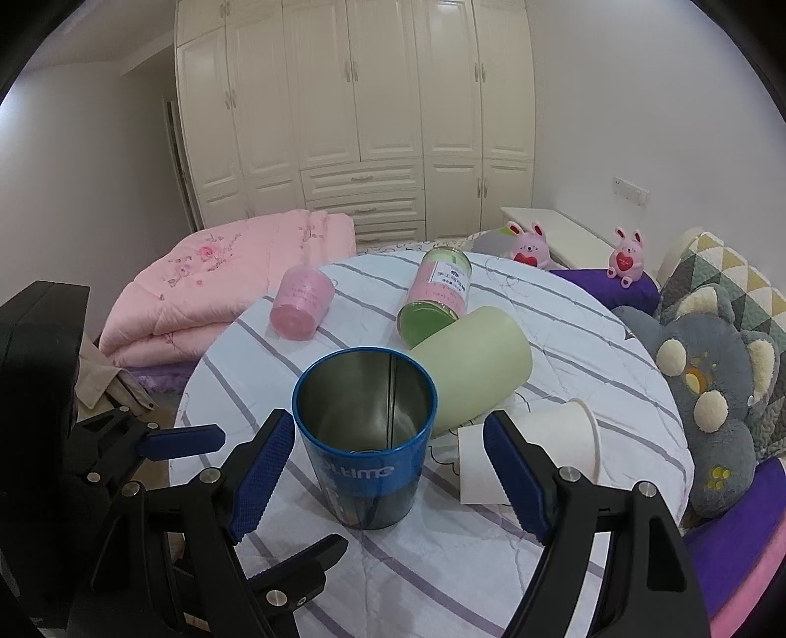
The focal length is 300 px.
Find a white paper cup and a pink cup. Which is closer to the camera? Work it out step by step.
White paper cup: pixel (567, 436), depth ~ 14.7 cm
Pink cup: pixel (300, 306), depth ~ 31.1 cm
Depths: 14.7 < 31.1
Closer: white paper cup
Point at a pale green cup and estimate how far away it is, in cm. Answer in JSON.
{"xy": [470, 368], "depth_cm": 20.6}
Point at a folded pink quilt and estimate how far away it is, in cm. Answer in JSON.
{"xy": [221, 289], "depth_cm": 80.4}
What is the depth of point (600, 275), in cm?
67.7
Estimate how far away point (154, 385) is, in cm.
85.3
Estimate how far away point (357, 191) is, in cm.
176.8
